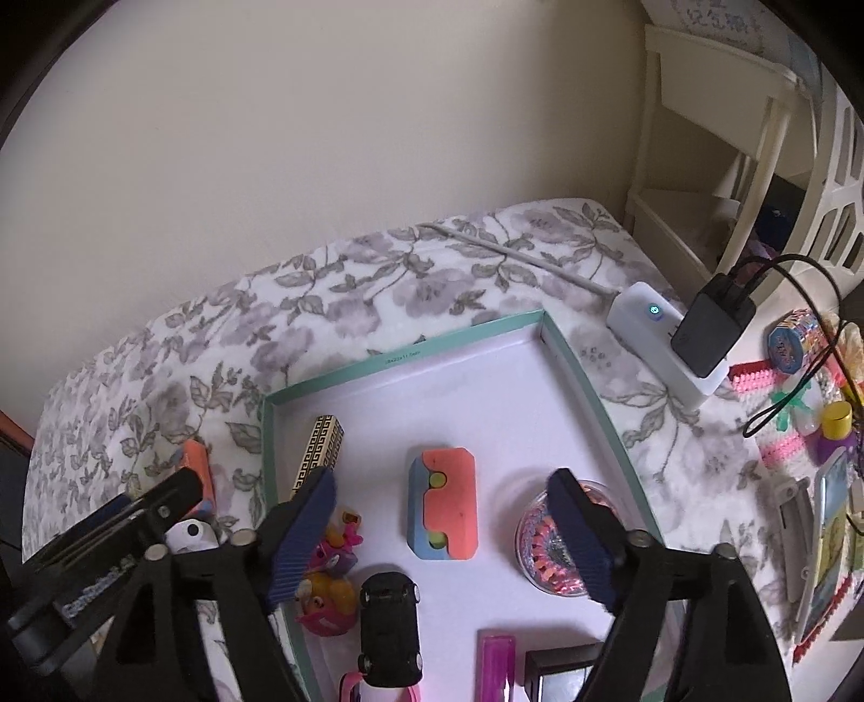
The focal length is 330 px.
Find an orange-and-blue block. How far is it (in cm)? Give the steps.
Pixel: (443, 503)
Edges: (407, 503), (477, 503)
Apparent size = 477 - 407 = 70 px
Physical size ≈ 4.2 cm
Distance from the camera = focal length × physical size / apparent size = 330 × 4.2 / 70 = 19.8 cm
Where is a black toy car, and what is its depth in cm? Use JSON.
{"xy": [390, 621], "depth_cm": 14.6}
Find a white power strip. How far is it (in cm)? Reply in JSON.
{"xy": [659, 335], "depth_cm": 21.7}
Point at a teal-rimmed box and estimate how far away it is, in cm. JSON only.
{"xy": [405, 359], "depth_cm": 24.4}
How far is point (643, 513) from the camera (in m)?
0.161
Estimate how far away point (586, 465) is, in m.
0.203
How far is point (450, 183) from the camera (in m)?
0.354
